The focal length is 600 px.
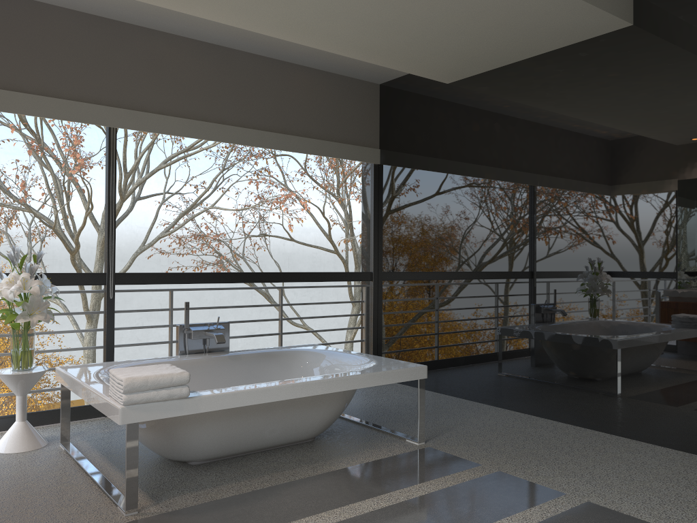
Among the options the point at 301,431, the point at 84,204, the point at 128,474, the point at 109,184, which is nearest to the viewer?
the point at 128,474

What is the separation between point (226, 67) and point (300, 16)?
54.4 inches

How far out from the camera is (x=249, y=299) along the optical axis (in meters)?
6.86

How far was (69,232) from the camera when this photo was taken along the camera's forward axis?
1534 cm

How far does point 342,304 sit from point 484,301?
3035 mm

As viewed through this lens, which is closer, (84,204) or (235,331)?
(235,331)

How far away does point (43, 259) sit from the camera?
18.5 feet

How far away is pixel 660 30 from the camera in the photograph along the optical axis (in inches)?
154

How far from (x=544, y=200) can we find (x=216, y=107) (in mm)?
2771

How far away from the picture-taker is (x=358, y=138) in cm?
600

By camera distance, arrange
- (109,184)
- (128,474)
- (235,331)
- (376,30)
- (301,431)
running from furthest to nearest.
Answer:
(235,331) > (109,184) > (376,30) > (301,431) > (128,474)

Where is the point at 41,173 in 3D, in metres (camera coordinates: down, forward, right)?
(-0.80, 5.93, -3.02)

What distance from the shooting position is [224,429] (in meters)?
3.35

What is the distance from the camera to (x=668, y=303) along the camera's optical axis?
3.86 metres

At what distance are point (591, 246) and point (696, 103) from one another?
3.68 feet

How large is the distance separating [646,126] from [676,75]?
1.13 ft

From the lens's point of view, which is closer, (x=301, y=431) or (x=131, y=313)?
(x=301, y=431)

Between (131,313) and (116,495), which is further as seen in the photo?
(131,313)

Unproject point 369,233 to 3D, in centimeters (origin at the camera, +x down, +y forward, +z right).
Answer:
(-38, 1063, 38)

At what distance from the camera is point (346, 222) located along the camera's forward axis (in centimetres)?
2253

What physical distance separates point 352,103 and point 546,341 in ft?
9.67

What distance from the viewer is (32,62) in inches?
167

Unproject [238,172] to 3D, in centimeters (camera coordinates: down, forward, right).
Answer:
(-96, 702, -128)
